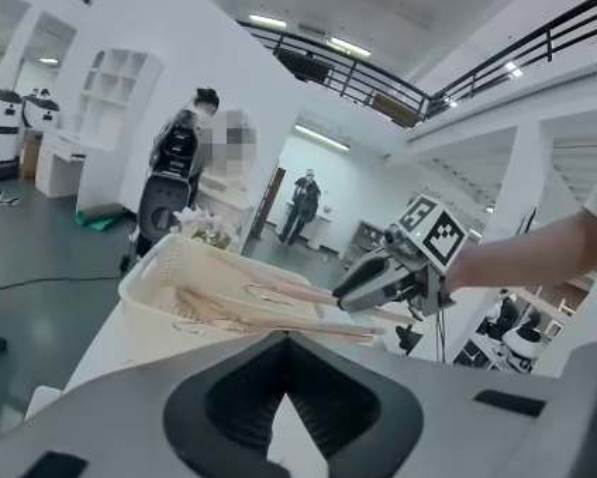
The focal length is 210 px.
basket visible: yes
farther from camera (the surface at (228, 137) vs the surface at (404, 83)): surface at (404, 83)
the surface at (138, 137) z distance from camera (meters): 1.91
